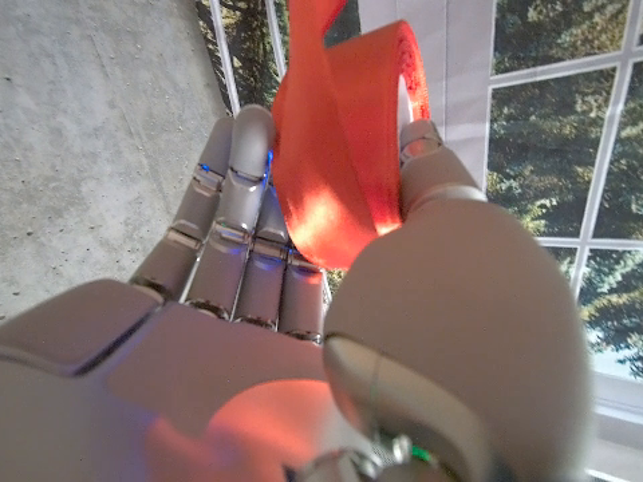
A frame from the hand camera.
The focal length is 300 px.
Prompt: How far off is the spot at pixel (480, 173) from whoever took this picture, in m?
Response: 0.432 m

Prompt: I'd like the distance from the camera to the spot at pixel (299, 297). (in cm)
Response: 11.4 cm

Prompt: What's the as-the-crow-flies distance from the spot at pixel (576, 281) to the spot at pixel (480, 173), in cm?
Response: 19.5 cm

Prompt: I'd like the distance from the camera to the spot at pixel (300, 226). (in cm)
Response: 10.7 cm

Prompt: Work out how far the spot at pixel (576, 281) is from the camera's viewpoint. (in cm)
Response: 44.1 cm

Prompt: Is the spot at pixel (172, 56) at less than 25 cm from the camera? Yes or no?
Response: no

